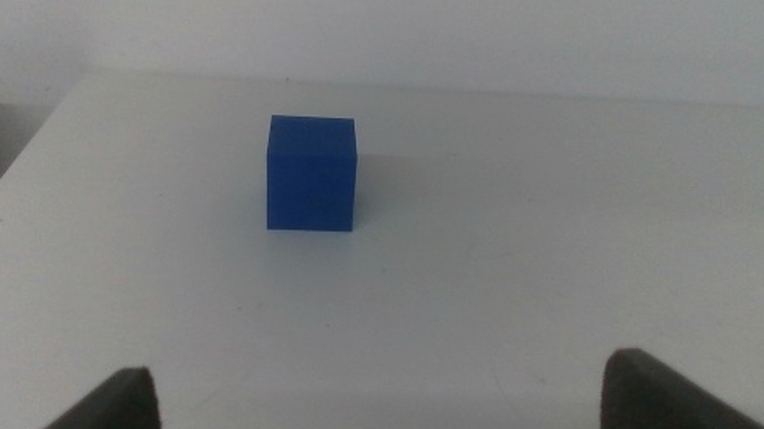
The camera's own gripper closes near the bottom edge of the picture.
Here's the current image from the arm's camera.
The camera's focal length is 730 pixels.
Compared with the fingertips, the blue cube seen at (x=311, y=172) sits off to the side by 3.3 centimetres to the left.
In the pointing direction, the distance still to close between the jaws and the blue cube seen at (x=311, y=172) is 29.7 centimetres.
